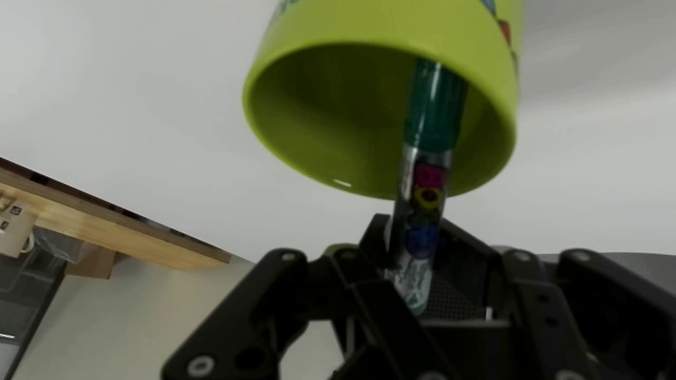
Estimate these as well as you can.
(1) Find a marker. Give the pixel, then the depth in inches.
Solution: (428, 177), 5.3 in
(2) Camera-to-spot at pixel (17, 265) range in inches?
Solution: Approx. 112.5 in.
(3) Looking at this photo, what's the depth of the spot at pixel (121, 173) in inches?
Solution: Approx. 19.6 in.
